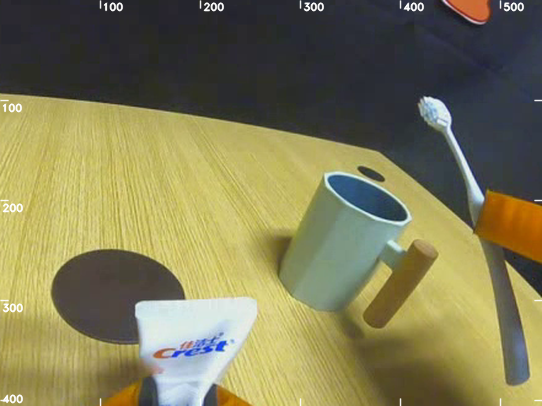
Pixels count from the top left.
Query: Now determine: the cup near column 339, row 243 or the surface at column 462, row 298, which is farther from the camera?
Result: the surface at column 462, row 298
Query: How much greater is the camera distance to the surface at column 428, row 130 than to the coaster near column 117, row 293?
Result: 0.599 metres
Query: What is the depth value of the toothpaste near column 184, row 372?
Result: 0.126 metres
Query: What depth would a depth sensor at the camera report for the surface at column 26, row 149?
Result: 0.368 metres
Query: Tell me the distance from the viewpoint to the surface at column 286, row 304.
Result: 0.309 metres
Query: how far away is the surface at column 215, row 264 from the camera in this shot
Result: 0.321 metres
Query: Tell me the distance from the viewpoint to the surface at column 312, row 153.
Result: 0.668 metres
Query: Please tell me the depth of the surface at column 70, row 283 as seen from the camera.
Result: 0.241 metres
